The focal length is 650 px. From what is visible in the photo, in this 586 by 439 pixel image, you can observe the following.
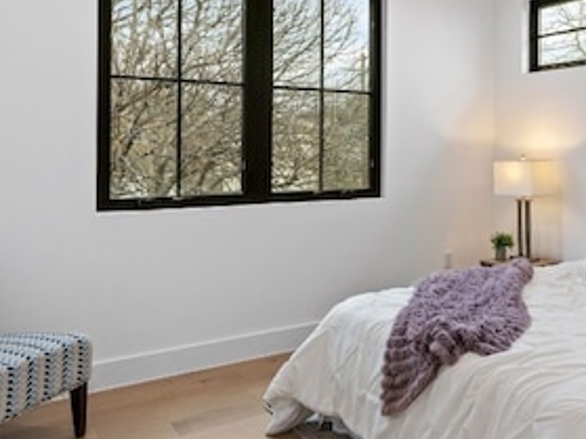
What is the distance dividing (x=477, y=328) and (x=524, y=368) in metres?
0.29

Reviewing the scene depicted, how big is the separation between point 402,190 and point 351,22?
1.22m

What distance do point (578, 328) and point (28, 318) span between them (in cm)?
270

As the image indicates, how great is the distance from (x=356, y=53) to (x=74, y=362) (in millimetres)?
2569

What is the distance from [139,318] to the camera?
3.93 meters

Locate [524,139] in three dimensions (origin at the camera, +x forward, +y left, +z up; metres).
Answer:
(4.59, -1.72, 0.59)

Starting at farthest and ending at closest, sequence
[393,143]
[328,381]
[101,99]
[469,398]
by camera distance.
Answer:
[393,143], [101,99], [328,381], [469,398]

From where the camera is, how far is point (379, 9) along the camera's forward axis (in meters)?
4.47

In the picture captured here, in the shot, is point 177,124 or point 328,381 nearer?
point 328,381

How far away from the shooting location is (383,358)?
8.36 feet

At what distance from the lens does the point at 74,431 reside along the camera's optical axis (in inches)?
131

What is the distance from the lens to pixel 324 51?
4334 millimetres

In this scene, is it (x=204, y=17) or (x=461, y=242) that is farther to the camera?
(x=461, y=242)

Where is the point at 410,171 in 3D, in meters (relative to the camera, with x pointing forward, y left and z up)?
(4.60, -0.85, 0.35)

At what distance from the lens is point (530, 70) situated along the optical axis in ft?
14.9

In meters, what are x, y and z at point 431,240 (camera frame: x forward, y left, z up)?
(4.73, -1.03, -0.16)

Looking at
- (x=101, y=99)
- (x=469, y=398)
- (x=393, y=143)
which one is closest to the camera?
(x=469, y=398)

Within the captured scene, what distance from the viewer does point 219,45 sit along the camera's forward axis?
4.02 m

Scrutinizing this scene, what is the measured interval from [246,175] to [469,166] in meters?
1.75

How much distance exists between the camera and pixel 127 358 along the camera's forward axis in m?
3.90

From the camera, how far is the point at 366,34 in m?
4.48

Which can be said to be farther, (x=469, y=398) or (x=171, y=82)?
(x=171, y=82)

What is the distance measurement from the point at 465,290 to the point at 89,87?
2227 mm
